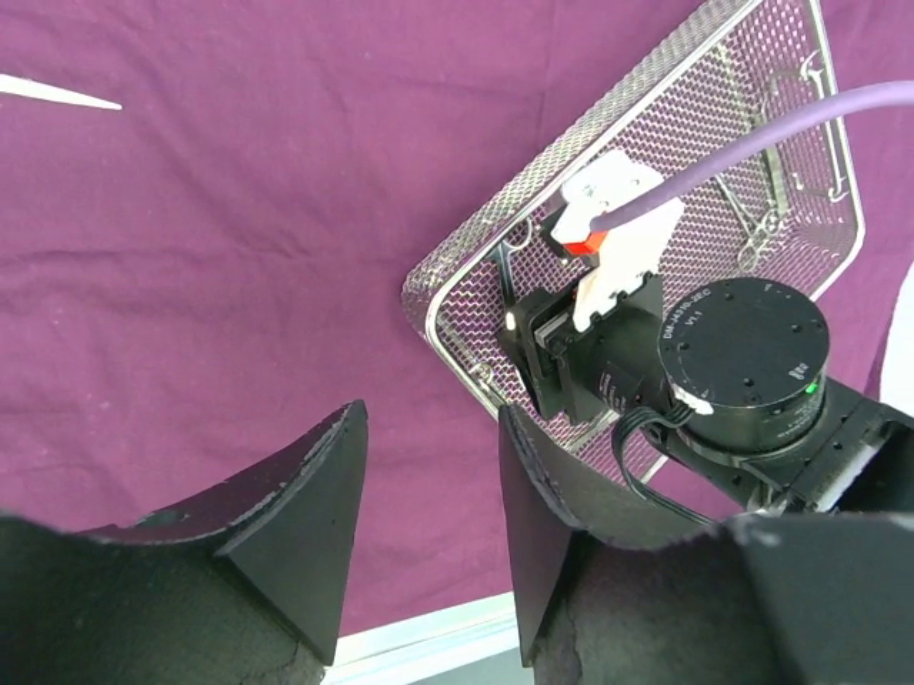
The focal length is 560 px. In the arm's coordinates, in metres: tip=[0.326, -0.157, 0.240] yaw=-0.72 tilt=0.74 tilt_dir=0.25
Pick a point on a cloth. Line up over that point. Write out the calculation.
Cloth: at (210, 241)
Spot straight below the gripper: (282, 281)
Gap right in the picture ≈ -0.037 m
Gap up in the picture ≈ 0.026 m
Picture right, in the arm's axes = (cos(yaw), sin(yaw)) = (cos(-0.72), sin(-0.72)) = (0.752, -0.659)
Picture up, in the arm's axes = (-sin(yaw), cos(yaw)) = (0.659, 0.752)
Move = gap right * picture right + gap up * picture up = -0.037 * (0.752, -0.659) + 0.026 * (0.659, 0.752) = (-0.011, 0.044) m
New position = tip + move = (0.326, -0.157) + (-0.011, 0.044) = (0.315, -0.113) m
Length of the move = sqrt((-0.011)^2 + 0.044^2) = 0.045 m
Lined up before the move (within 0.02 m)? 0.045 >= 0.02, so no
